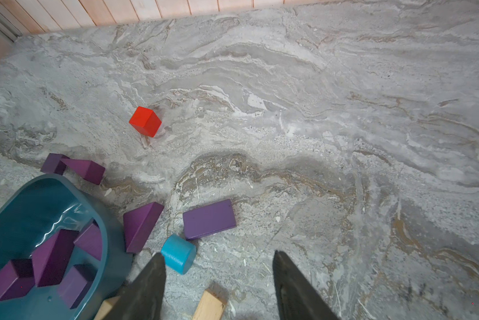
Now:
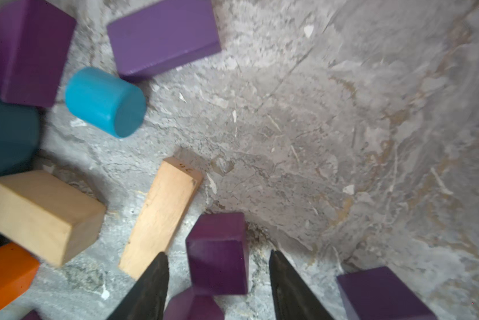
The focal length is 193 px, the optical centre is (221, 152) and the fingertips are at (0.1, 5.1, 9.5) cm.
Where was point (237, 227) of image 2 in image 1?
out of view
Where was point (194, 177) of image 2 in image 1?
[222, 302]
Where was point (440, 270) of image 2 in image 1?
out of view
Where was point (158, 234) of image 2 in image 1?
out of view
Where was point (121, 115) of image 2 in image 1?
[187, 262]
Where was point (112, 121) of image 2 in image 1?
[183, 265]
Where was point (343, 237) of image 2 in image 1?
out of view
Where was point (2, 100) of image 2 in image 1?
[126, 251]
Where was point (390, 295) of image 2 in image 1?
out of view
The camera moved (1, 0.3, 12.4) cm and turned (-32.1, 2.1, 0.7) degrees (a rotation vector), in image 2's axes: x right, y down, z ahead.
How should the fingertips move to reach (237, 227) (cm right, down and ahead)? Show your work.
In image 1: out of view, so can't triangulate
Depth ≈ 10.4 cm
Right of the camera ≈ 0.9 cm
Down from the camera ≈ 3.8 cm
Offset = (right, down, depth) - fingertips = (0.9, 3.8, 10.4) - (0.1, 5.1, 9.5) = (0.8, -1.3, 0.9) cm
Between the fingers? maybe
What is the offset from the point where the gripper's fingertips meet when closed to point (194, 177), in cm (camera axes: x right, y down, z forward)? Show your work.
In image 1: (222, 302)
Lens distortion: small
With the camera's turn undone = (222, 302) rotated by (32.1, -2.1, -0.7) degrees = (216, 171)
Disparity in x = 216 - 194 = 22 px
Pixels from centre = 216 - 221 = -5 px
Depth = (focal length · move right - pixels from centre · move ahead) / disparity = (193 · 1 - (-5) · 12.4) / 22 = (193 - (-62)) / 22 = 255 / 22 = 11.6 cm
Right of the camera = (x - centre x) · depth / focal length = (194 - 221) · 11.6 / 193 = -1.6 cm
Down from the camera = (y - centre y) · depth / focal length = (177 - 152) · 11.6 / 193 = 1.5 cm
Offset = (right, down, depth) - fingertips = (-1.6, 1.5, 11.6) - (0.1, 5.1, 9.5) = (-1.7, -3.6, 2.1) cm
Between the fingers? no
